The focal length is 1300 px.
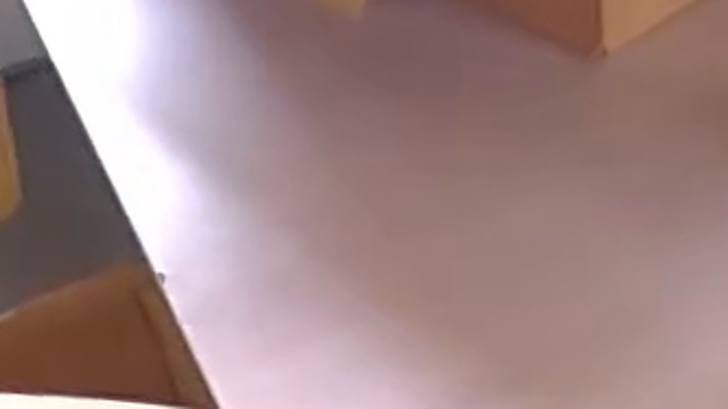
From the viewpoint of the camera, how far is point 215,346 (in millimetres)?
468

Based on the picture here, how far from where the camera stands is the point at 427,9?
622 millimetres

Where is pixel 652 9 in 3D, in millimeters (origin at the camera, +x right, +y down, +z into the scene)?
(131, -88, 582)

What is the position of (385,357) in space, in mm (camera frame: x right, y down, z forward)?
(8, 54, 456)

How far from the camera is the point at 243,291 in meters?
0.491

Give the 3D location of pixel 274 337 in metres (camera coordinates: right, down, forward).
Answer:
(-0.032, 0.048, 0.469)

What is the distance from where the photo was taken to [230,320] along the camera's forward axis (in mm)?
478

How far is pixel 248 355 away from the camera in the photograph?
1.521 feet

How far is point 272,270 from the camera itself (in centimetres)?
50.4

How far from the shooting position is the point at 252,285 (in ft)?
1.623

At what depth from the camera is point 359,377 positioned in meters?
0.451

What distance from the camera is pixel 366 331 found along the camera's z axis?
1.541 ft

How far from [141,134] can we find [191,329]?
5.14 inches

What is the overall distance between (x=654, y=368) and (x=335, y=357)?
110mm
